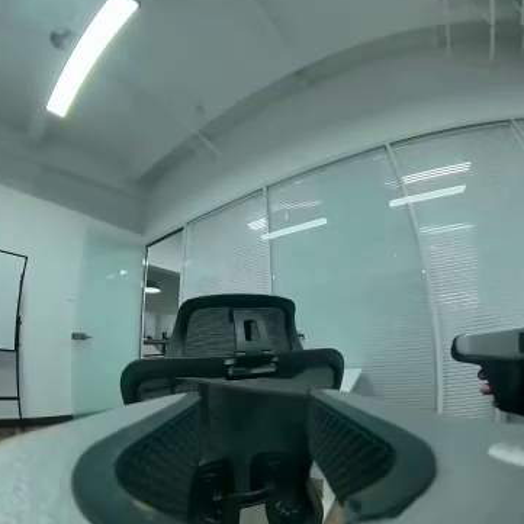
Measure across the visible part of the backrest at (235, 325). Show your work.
Physical span: about 30.5 cm
Edges: (174, 325), (295, 325)
Apparent span = 295 - 174 = 121 px
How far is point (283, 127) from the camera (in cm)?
192.8
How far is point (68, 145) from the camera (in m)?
2.11
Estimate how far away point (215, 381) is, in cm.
39.7
